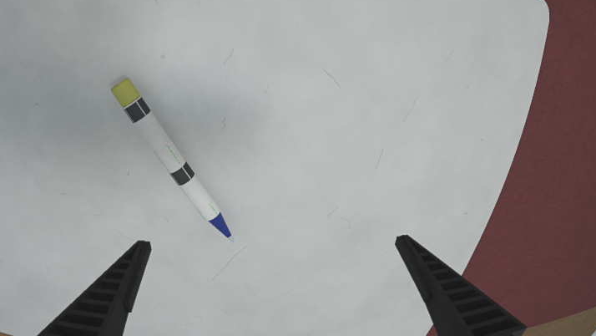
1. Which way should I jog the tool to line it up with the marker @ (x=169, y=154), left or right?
left
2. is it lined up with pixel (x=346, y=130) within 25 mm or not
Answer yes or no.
No.
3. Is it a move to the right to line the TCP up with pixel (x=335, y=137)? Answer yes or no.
Yes.
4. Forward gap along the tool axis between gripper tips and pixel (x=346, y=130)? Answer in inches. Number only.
5.3
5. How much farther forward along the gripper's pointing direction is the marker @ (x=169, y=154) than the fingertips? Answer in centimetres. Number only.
11.3
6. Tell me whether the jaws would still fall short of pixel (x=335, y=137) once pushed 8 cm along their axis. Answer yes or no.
Yes.
